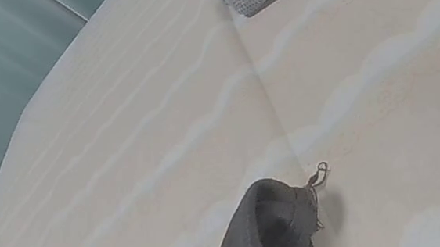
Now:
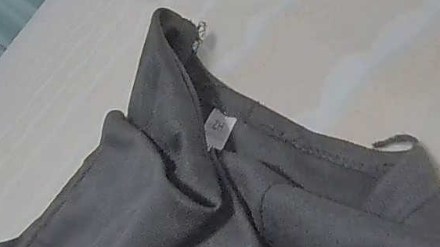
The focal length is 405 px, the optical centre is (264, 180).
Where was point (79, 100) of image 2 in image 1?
[146, 187]
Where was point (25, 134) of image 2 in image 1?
[87, 191]
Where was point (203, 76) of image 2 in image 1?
out of view
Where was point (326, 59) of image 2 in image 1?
out of view
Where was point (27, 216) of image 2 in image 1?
out of view
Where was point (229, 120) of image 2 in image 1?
out of view
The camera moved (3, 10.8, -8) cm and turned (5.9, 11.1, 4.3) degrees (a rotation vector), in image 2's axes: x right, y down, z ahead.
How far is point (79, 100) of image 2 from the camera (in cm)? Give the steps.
In image 1: (146, 187)
Lens distortion: too large to triangulate
Estimated depth ≈ 32.7 cm
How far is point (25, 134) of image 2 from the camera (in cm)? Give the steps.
In image 1: (87, 191)
Lens distortion: too large to triangulate
Estimated depth ≈ 39.2 cm
